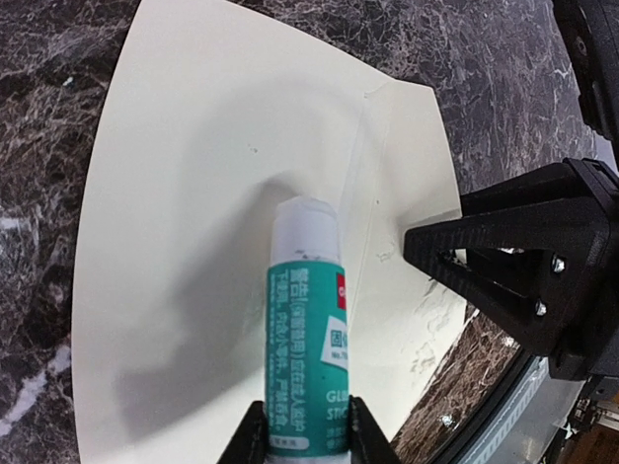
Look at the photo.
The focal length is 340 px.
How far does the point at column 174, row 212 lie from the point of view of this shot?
101 mm.

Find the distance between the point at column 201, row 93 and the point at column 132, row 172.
34 mm.

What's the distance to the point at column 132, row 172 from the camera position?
92 mm.

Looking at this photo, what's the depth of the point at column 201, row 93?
101 mm.

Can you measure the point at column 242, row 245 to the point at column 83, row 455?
102 mm.

